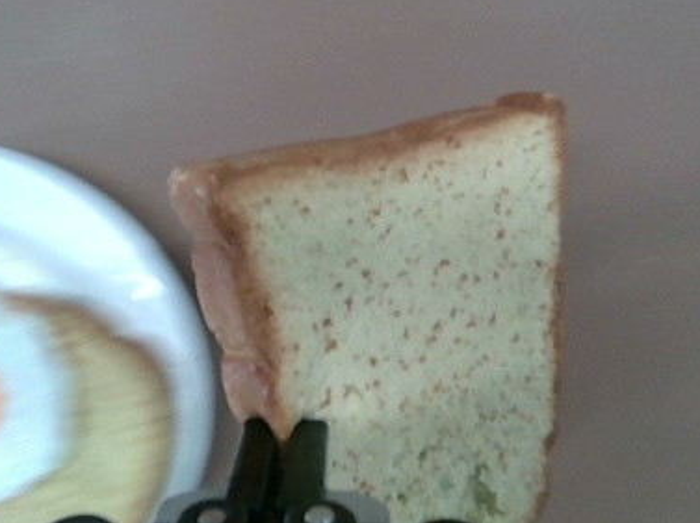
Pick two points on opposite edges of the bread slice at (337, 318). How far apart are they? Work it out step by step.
Real size ≈ 9.4 cm
Opposite edges: (205, 318), (559, 318)
Size in the image = 559 - 205 = 354 px
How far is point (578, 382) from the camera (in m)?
0.371
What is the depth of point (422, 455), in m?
0.186
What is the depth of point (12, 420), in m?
0.291
